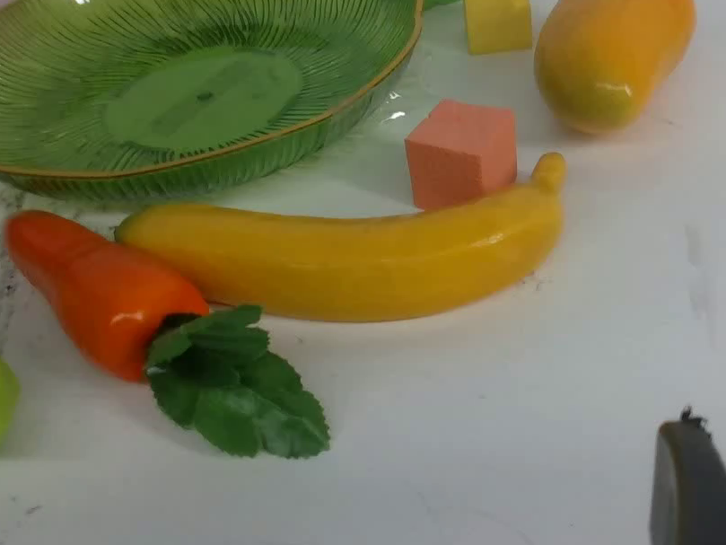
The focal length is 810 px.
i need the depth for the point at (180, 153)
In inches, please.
16.3 inches.
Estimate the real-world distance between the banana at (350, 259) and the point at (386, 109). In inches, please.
About 6.2 inches apart.
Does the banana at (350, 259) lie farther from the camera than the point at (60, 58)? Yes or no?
no
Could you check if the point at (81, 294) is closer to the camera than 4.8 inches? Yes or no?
no
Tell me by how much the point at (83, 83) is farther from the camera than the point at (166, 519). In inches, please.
Roughly 8.7 inches.
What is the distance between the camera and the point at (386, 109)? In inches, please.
Roughly 16.8 inches from the viewpoint.
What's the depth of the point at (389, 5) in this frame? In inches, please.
Estimated at 18.1 inches.
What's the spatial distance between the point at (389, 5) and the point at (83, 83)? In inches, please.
About 7.0 inches apart.
